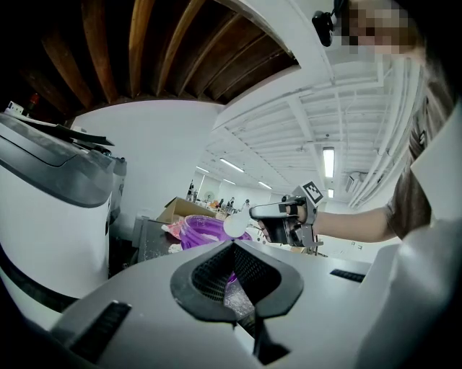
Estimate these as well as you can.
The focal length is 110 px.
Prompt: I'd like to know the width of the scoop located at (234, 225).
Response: That'd be about 60mm.

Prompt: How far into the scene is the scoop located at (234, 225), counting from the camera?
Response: Close to 214mm.

